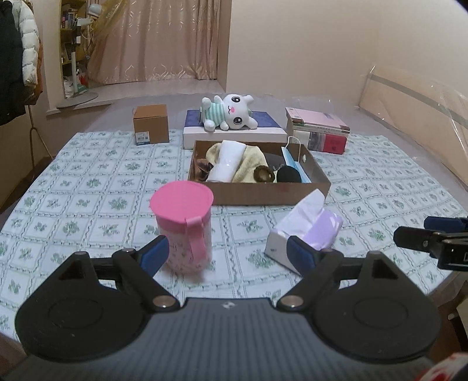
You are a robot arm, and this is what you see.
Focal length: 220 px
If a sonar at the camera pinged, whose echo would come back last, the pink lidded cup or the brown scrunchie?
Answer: the brown scrunchie
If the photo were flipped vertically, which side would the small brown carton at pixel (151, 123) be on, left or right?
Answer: left
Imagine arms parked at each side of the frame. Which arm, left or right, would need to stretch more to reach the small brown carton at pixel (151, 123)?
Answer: right
